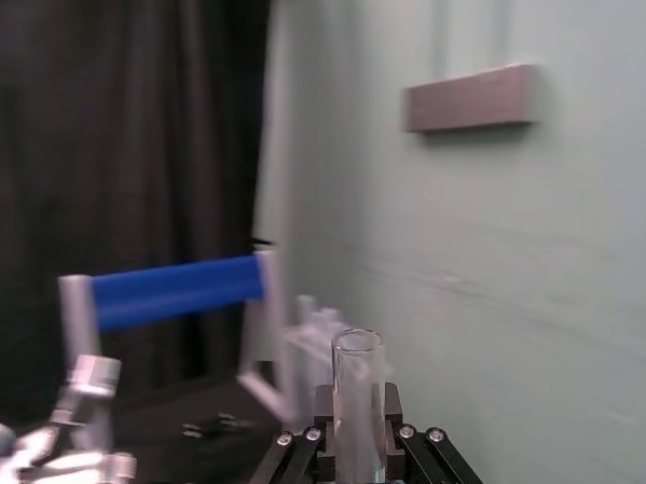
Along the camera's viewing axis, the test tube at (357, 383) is 142 millimetres out.
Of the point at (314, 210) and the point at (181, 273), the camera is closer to the point at (181, 273).
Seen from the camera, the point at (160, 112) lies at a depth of 1073 millimetres.
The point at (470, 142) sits 722 millimetres from the camera.
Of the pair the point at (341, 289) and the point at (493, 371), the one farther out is the point at (341, 289).
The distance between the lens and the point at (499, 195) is 692 millimetres.
